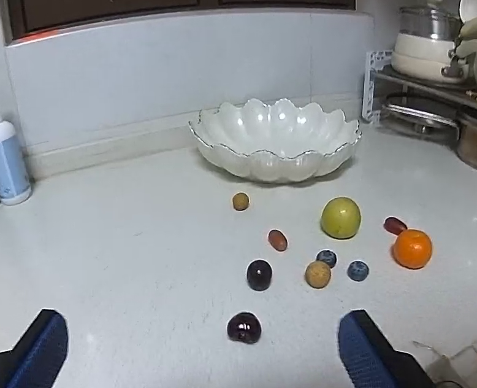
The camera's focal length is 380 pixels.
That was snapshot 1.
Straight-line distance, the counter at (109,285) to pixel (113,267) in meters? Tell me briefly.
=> About 0.032 m.
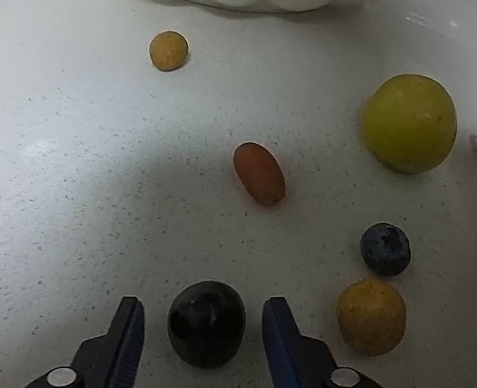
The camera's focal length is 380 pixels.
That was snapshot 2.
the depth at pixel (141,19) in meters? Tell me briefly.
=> 0.235 m or so.
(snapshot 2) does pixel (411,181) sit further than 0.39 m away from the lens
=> nope
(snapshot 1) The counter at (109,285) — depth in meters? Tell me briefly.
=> The camera is 0.368 m from the counter at (109,285).
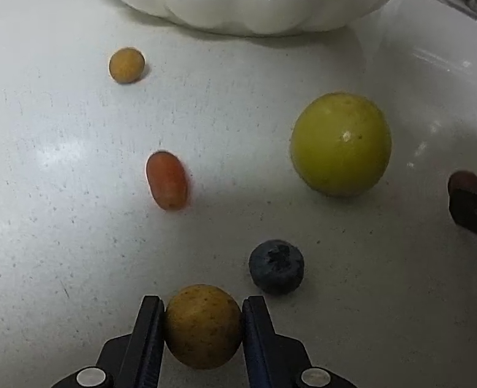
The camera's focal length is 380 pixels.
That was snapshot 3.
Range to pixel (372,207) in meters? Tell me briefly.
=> Somewhere near 0.178 m.
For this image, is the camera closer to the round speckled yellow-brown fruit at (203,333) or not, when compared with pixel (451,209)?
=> yep
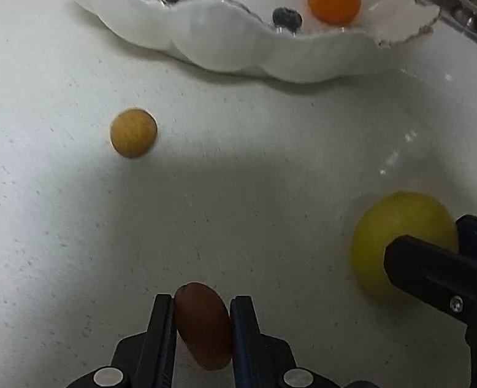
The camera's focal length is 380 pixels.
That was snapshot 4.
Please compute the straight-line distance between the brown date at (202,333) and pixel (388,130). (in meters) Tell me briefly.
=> Just about 0.182 m.
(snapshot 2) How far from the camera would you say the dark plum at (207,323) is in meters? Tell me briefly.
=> I'd say 0.108 m.
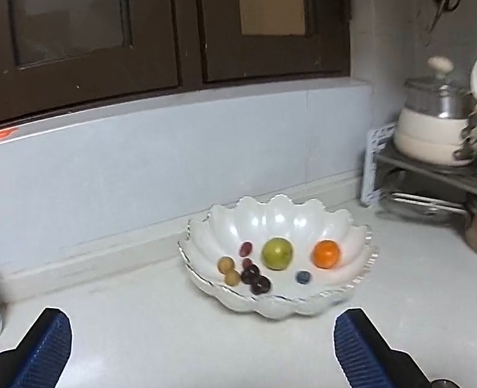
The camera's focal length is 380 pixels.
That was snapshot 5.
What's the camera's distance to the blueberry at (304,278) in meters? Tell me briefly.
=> Depth: 0.522 m.
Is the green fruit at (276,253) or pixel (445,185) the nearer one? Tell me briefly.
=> The green fruit at (276,253).
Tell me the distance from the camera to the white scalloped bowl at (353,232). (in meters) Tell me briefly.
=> About 0.565 m.
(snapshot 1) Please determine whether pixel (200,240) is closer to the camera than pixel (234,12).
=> yep
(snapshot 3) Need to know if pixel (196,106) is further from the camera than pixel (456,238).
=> yep
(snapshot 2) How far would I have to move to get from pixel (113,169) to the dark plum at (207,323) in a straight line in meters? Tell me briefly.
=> ~0.088 m
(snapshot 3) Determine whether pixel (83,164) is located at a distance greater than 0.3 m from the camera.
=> nope
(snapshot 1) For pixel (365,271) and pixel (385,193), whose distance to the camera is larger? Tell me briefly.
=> I'd go with pixel (385,193).
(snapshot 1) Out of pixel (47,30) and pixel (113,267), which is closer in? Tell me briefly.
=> It's pixel (113,267).
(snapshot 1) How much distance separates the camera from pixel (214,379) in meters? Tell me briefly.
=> The camera is 0.273 m from pixel (214,379).
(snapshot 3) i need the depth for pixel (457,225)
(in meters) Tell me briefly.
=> Estimated at 0.178 m.
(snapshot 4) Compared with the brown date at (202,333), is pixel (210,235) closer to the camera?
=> nope
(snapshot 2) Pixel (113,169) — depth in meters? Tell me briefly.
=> 0.163 m.
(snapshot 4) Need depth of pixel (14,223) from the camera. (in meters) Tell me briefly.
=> It's about 0.140 m away.
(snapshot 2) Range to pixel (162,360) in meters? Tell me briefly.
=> The camera is 0.121 m from pixel (162,360).
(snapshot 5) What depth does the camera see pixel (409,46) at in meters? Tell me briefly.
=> 0.763 m, roughly.
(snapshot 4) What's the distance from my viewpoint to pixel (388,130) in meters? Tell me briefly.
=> Roughly 0.228 m.
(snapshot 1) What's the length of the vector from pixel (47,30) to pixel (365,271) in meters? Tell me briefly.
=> Close to 0.642 m.
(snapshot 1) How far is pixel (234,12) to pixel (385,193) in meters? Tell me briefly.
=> ~0.418 m
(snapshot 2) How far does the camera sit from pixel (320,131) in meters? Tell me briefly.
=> Roughly 0.189 m.
